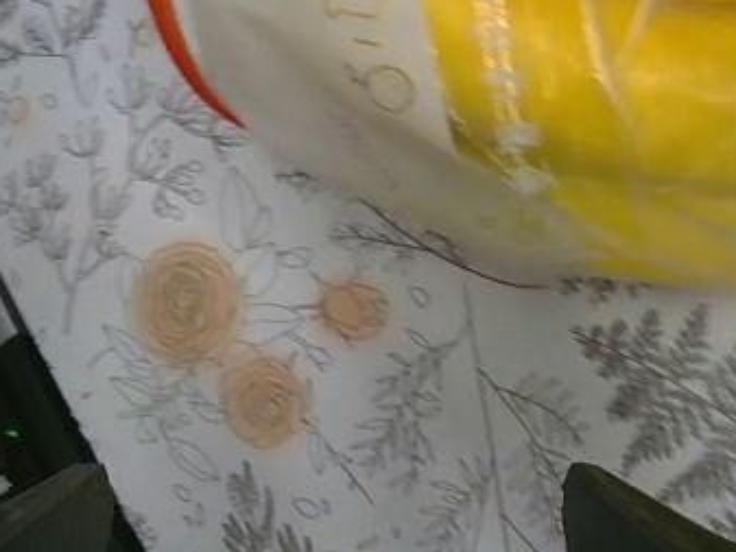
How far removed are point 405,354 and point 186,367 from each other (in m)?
0.072

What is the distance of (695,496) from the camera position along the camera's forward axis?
215 mm

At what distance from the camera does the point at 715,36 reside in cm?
14.9

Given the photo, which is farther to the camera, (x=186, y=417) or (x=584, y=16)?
(x=186, y=417)

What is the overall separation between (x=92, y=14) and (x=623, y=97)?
0.208m

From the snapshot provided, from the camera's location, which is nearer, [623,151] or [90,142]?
[623,151]

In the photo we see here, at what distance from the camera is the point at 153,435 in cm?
26.8

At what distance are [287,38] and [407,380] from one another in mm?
118

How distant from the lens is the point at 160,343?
271 mm

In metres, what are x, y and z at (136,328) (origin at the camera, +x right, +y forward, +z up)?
(-0.075, 0.275, -0.017)

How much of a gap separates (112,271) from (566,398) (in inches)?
5.91

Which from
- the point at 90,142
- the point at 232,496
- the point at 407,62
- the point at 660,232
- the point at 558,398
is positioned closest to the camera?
the point at 407,62

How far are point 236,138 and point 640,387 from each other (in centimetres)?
14.0

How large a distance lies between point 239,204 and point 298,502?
0.093 meters

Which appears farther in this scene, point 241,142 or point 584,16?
point 241,142

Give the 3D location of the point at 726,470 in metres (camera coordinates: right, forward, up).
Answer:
(0.090, 0.213, -0.049)

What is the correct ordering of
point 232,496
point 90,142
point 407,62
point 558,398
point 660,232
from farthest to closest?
point 90,142
point 232,496
point 558,398
point 660,232
point 407,62

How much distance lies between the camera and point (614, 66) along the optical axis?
145mm

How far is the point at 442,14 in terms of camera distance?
14.3 cm

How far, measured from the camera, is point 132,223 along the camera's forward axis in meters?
0.280

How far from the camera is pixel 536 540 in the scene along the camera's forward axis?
0.226m

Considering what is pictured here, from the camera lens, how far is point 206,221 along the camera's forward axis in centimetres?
27.1

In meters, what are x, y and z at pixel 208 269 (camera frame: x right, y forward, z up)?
(-0.050, 0.269, 0.002)
